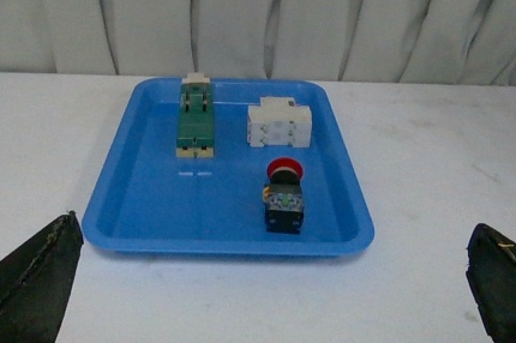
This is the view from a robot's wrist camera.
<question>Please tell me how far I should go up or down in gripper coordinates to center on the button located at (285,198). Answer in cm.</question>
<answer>Down by 22.9 cm</answer>
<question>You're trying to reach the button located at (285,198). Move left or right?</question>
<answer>Right</answer>
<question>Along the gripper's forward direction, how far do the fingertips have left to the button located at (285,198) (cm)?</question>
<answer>About 28.5 cm</answer>
